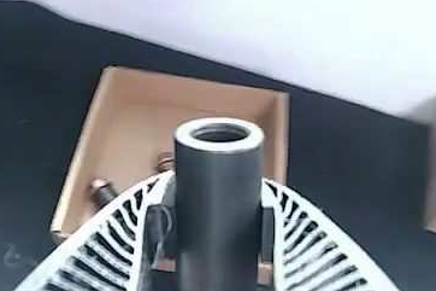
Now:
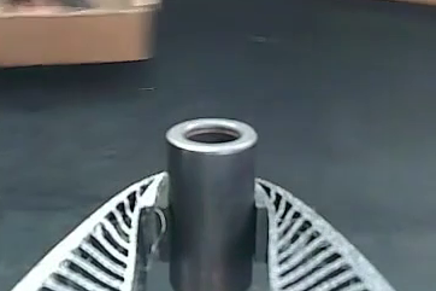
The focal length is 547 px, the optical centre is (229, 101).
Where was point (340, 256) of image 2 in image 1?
on the gripper
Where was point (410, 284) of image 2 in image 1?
out of view
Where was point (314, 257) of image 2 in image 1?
on the gripper
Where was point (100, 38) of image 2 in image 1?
hidden
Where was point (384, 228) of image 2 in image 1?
out of view
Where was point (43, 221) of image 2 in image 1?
out of view
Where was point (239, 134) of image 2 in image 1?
moved
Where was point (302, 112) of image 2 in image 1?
out of view
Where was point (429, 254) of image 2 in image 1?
out of view
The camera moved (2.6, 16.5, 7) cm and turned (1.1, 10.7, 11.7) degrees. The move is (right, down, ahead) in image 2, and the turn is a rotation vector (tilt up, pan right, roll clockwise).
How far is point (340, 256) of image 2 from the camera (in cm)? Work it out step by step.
In image 1: it moves with the camera, so can't triangulate
Estimated depth ≈ 10.4 cm
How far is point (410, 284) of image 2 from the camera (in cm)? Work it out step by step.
In image 1: out of view, so can't triangulate
Estimated depth ≈ 26.2 cm
